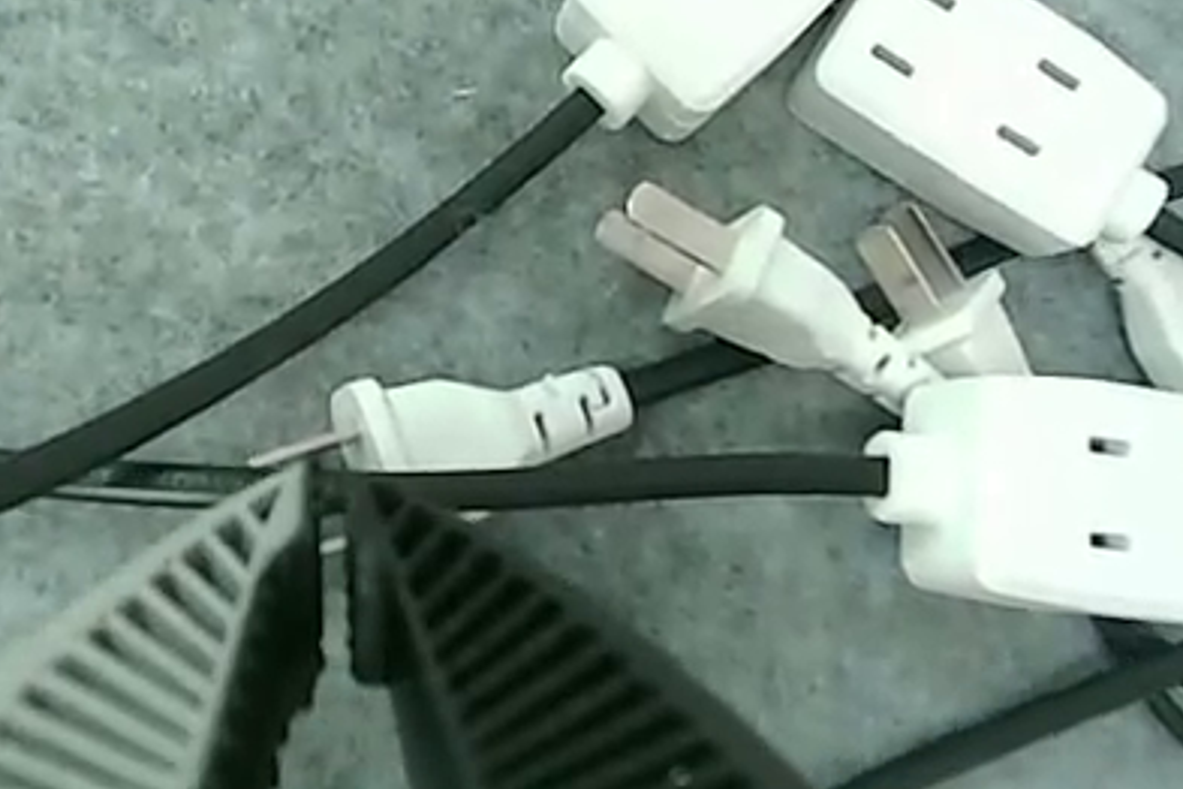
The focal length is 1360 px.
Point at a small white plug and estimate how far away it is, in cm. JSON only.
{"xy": [459, 426], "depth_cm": 17.4}
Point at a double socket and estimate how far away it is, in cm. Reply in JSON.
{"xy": [979, 97], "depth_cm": 20.2}
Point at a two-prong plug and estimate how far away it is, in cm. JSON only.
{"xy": [751, 275], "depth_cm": 18.0}
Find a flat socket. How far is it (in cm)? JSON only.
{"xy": [1085, 498], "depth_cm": 17.2}
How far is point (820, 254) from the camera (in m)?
0.213
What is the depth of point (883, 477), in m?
0.174
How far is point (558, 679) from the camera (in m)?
0.096
